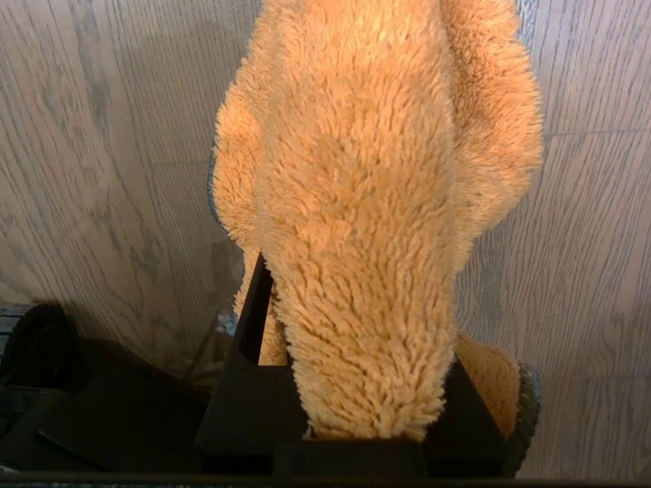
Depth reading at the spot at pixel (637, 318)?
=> around 55.9 centimetres
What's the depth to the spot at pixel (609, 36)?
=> around 41.4 centimetres
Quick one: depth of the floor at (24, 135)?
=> around 43.5 centimetres
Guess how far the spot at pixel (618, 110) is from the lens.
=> around 44.3 centimetres
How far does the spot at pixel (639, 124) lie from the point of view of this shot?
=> around 45.1 centimetres
